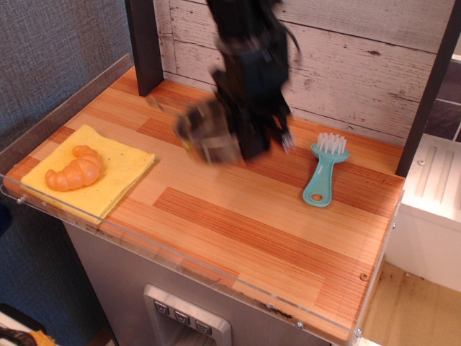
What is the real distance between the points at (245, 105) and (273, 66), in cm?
4.5
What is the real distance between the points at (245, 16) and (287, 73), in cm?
6.7
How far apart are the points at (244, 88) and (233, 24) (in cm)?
4.9
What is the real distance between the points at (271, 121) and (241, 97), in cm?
3.0
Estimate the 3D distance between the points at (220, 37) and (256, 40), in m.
0.027
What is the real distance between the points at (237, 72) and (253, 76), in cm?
1.3
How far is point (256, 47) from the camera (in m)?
0.317
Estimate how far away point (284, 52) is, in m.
0.342
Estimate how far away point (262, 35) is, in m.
0.324
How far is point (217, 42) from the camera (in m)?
0.326
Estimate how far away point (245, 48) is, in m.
0.314
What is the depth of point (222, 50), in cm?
32.1
